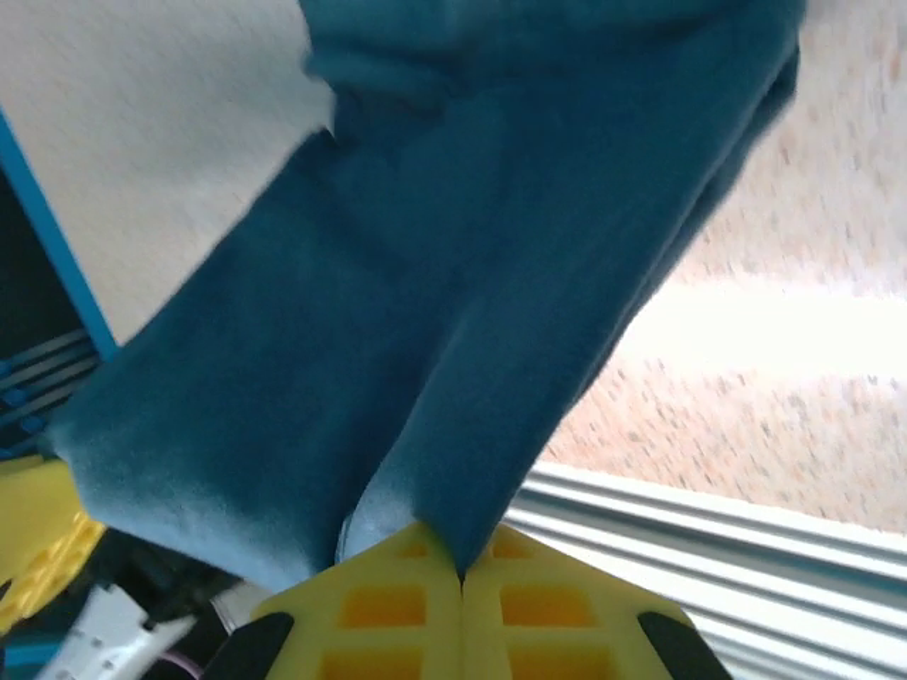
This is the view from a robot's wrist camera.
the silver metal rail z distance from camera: 29.1 centimetres
